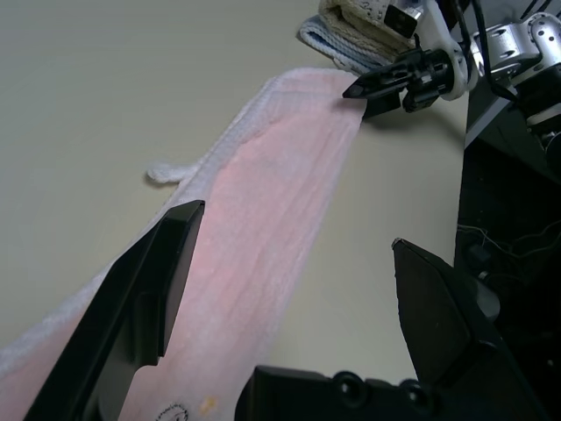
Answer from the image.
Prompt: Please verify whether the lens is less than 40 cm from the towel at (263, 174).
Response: Yes

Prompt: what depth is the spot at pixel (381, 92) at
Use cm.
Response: 33.7 cm

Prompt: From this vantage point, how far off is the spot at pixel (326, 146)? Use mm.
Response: 321 mm

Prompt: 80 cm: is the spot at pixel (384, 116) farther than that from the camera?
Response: No

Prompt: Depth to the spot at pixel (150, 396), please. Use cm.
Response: 18.2 cm

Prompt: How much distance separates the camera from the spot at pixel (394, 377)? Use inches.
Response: 8.6 in

